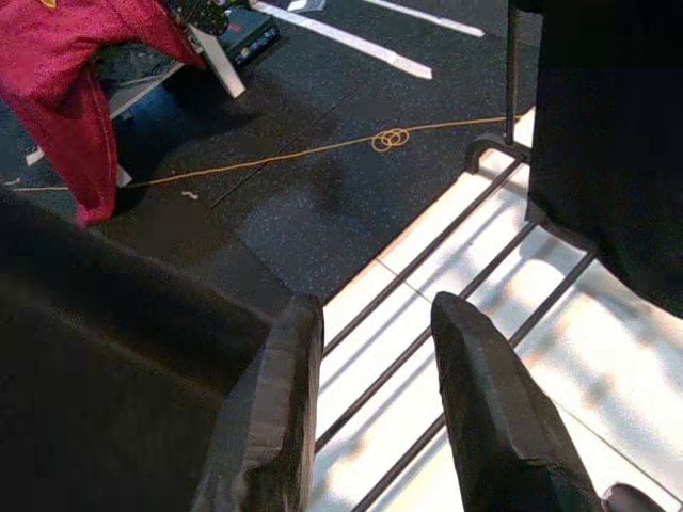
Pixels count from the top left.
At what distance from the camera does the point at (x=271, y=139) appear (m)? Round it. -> 1.17 metres
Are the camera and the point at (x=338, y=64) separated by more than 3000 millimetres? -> no
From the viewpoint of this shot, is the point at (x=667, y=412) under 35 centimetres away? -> no
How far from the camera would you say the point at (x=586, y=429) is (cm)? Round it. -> 68 centimetres
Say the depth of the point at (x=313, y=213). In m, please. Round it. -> 1.00 metres
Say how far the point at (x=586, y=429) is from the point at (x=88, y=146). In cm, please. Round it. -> 113 centimetres
